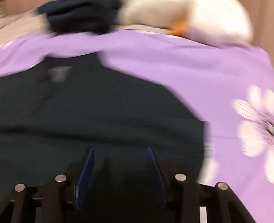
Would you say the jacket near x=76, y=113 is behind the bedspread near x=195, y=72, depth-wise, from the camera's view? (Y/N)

N.

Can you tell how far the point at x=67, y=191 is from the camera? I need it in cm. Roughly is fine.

6 cm.

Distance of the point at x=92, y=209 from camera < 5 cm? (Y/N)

N.

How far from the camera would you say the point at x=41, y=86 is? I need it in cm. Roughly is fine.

26 cm.

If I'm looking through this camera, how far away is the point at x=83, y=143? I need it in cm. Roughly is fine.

18 cm.

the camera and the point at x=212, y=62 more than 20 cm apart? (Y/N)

Y.

